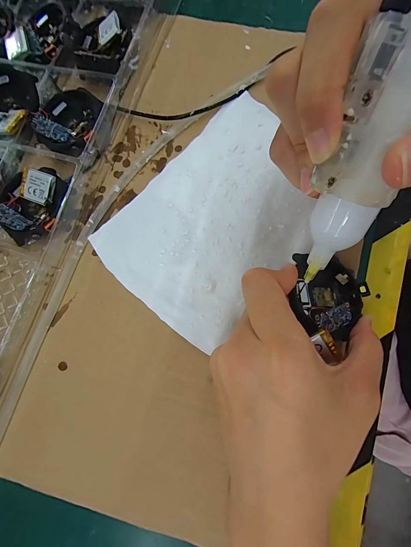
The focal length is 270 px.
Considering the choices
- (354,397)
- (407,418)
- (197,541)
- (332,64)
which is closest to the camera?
(332,64)

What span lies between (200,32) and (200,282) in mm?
219

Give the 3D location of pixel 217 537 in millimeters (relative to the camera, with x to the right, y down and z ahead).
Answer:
(7, 151, 153)

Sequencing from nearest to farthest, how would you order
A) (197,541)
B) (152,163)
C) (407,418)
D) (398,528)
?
(197,541), (152,163), (407,418), (398,528)

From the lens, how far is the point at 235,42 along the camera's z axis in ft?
0.745

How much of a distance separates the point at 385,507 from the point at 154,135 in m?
1.152

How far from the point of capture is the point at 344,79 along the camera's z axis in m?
0.087

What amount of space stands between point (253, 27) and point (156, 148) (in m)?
0.140

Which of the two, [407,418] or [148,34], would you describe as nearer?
[148,34]

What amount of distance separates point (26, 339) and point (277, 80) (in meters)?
0.205

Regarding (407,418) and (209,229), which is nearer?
(209,229)

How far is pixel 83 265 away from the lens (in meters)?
0.189

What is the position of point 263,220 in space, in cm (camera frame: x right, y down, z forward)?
(4.0, -3.7, 18.7)

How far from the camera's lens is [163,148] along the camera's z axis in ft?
0.676

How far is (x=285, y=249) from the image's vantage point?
18.2 centimetres

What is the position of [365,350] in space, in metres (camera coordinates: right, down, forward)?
(0.083, 0.040, 0.139)

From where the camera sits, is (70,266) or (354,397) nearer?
(354,397)

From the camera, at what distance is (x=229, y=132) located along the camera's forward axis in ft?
0.663

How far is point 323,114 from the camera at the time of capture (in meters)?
0.091

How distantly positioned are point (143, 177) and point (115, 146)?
0.037m

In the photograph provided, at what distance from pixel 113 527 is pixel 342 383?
0.158m

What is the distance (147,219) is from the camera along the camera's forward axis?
0.194 metres

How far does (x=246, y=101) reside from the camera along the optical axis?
207 mm
